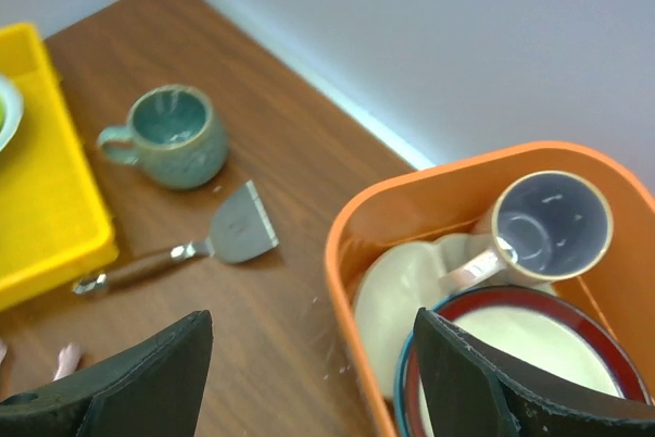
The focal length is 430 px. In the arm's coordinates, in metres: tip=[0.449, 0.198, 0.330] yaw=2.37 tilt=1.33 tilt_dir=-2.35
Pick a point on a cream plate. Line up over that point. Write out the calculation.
Cream plate: pixel (389, 304)
Spot straight below the gripper: (308, 421)
Error right in the image ≈ 0.079 m
Error up in the image ≈ 0.104 m
Image right, in the arm's axes = (cos(yaw), sin(yaw)) = (cos(2.37), sin(2.37)) = (-0.717, 0.697)
Image up, in the arm's axes = (-sin(yaw), cos(yaw)) = (-0.697, -0.717)
Move = error right · image right + error up · image up = 0.079 · (-0.717, 0.697) + 0.104 · (-0.697, -0.717) = (-0.129, -0.020) m
Target = tip + move = (0.449, 0.198) + (-0.129, -0.020) = (0.320, 0.178) m
Distance to move = √((-0.129)² + (-0.020)²) = 0.131 m
Lined up before the move (within 0.02 m)? 0.131 ≥ 0.02, so no
